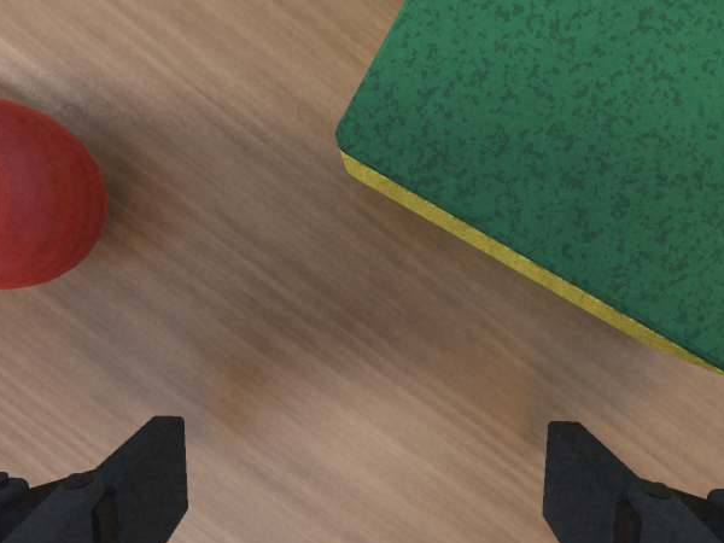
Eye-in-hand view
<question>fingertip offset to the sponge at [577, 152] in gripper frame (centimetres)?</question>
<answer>4.0 cm to the right, then 7.2 cm up, then 1.7 cm back</answer>
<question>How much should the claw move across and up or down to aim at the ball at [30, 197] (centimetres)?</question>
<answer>6.7 cm to the left, then 6.4 cm up</answer>
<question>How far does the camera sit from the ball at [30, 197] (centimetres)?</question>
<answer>9.3 cm</answer>
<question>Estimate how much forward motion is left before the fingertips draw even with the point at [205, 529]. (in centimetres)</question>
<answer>1.9 cm</answer>
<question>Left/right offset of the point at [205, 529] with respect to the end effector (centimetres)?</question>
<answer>4.7 cm to the left</answer>
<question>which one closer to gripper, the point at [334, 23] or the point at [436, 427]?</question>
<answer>the point at [436, 427]</answer>
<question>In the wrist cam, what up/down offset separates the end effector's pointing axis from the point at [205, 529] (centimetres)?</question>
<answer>3.1 cm down</answer>
